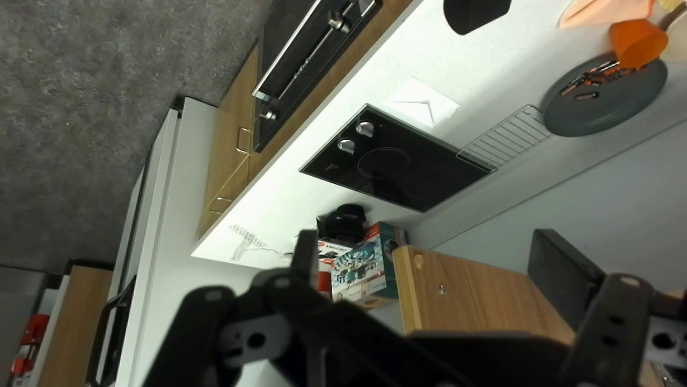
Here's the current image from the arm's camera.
Assess if the open wooden cabinet door located at (x=478, y=300) is at a larger distance from the camera than the cooktop located at (x=397, y=161). Answer yes or no.
no
Assess if the spot at pixel (x=240, y=36) is at a larger distance from the camera than the spot at pixel (x=260, y=101). Answer yes or no.
yes
Assess if the pan located at (x=606, y=107) is at a larger distance from the camera than the spot at pixel (x=503, y=207). Answer yes or no.
no
Assess if the spot at pixel (x=562, y=276) is at a larger distance from the camera than the spot at pixel (x=101, y=32). Answer yes or no.
no
